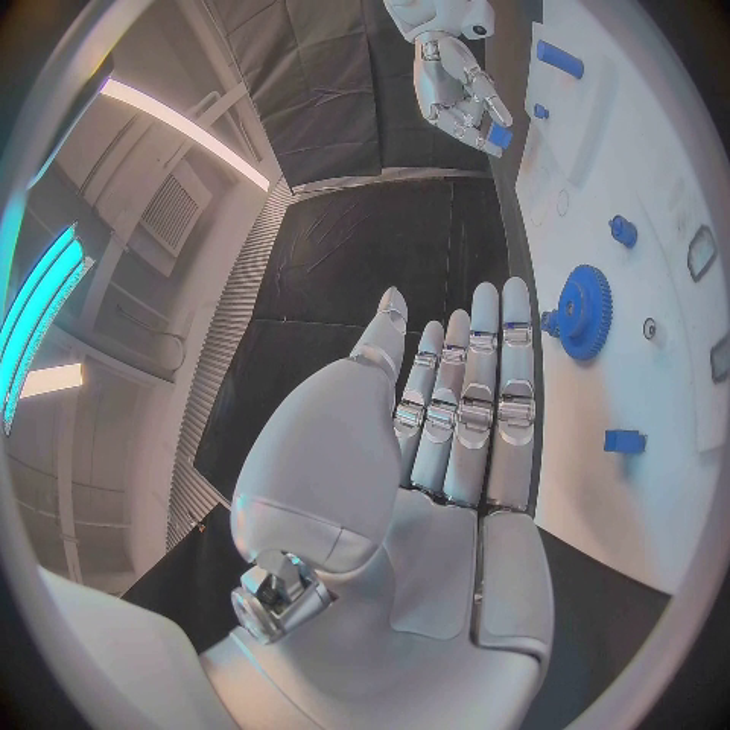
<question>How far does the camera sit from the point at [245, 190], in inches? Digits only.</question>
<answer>58.7</answer>
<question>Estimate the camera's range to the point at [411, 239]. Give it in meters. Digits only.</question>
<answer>0.824</answer>
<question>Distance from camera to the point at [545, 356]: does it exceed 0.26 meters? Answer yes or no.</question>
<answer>No</answer>
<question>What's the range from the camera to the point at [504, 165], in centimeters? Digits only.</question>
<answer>28.9</answer>
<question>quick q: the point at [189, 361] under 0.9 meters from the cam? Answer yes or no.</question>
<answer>No</answer>
